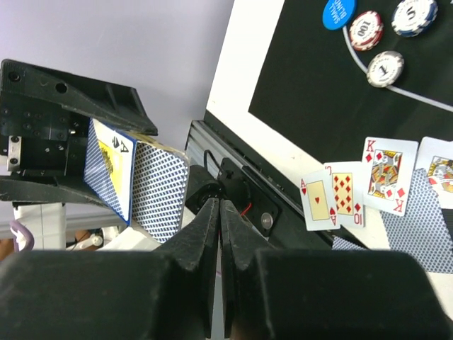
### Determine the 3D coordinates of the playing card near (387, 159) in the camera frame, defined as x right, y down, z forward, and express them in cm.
(19.7, -1.2, 33.6)

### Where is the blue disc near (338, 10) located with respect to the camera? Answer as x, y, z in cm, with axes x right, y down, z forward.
(15.9, -22.1, 38.6)

